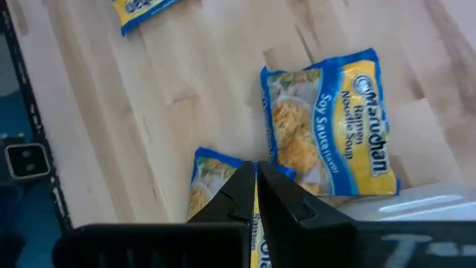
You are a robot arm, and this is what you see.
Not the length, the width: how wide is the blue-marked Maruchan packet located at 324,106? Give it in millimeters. ~113 mm
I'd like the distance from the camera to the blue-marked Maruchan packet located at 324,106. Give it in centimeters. ~22.9 cm
